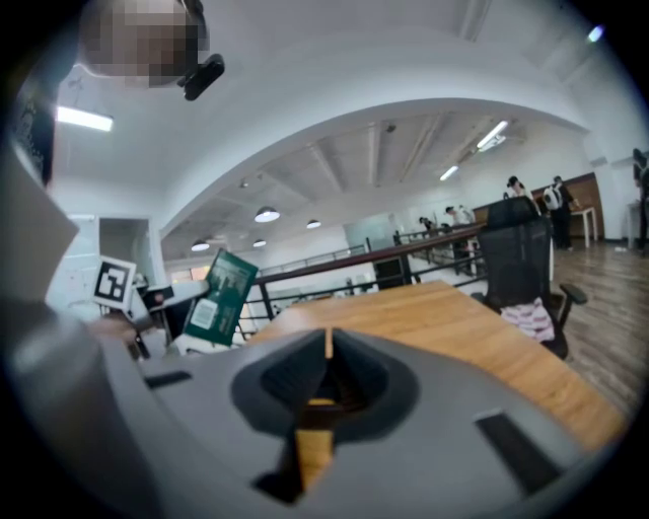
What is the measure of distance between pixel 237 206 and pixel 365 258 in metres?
5.47

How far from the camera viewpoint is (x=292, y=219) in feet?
22.71

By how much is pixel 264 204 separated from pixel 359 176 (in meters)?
3.76

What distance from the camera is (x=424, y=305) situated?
0.56 metres

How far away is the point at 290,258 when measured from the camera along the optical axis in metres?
7.15

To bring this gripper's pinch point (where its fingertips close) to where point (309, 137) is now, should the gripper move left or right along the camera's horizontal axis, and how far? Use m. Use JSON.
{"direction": "left", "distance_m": 0.173}

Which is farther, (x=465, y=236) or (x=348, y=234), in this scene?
(x=348, y=234)

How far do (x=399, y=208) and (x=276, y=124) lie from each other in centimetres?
581.7

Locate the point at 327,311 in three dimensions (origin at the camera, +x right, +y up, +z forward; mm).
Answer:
(-13, -303, 773)

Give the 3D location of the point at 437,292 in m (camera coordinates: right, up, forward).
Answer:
(0.524, -0.185, 0.638)

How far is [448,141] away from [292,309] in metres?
5.47

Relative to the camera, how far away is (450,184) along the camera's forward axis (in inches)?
198.31

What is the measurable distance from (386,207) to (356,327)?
6305 millimetres

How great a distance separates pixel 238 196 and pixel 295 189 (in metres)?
1.91

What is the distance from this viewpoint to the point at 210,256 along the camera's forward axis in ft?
17.05

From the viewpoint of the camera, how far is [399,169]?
4944 millimetres

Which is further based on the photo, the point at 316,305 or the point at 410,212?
the point at 410,212

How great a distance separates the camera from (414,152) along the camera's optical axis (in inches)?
148.32

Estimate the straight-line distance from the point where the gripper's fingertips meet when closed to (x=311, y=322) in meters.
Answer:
0.65

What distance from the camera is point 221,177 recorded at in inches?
53.18

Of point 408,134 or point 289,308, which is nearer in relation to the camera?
point 289,308

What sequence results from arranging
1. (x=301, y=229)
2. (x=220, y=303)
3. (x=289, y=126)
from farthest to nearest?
(x=301, y=229) → (x=289, y=126) → (x=220, y=303)

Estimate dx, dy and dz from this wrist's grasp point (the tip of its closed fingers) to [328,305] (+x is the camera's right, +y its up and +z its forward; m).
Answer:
(-0.001, -0.247, 0.757)

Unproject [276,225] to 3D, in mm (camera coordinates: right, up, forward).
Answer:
(-2588, 1407, 7129)

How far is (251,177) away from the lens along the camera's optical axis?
365.9 centimetres

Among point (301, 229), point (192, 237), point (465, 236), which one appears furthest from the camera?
point (301, 229)

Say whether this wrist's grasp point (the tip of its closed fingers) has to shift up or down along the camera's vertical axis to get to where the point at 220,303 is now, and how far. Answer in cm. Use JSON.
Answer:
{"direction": "down", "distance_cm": 2.8}
